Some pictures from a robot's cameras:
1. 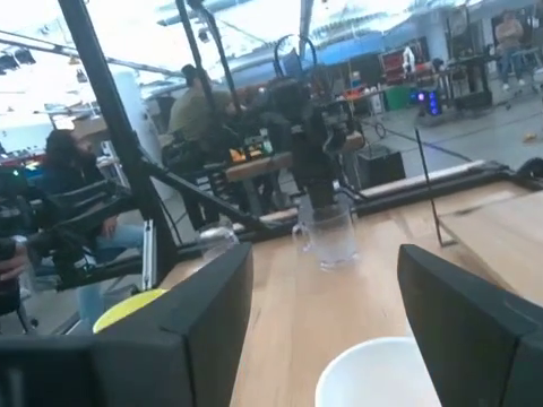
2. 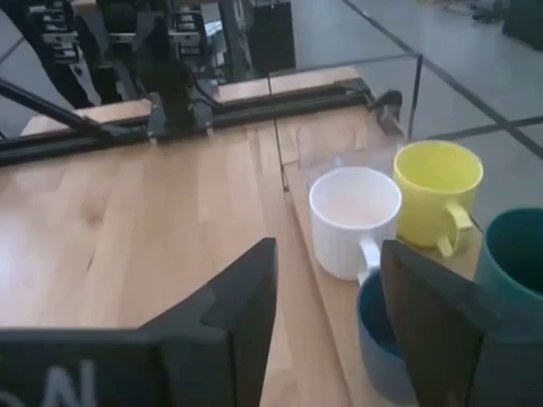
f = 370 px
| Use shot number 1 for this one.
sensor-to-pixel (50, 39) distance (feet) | 11.7 |
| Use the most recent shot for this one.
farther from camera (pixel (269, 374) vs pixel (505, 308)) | pixel (269, 374) |
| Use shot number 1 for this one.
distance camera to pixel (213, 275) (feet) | 0.3 |
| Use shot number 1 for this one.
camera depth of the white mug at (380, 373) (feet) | 0.8 |
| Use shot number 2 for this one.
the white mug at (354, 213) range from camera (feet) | 1.1 |
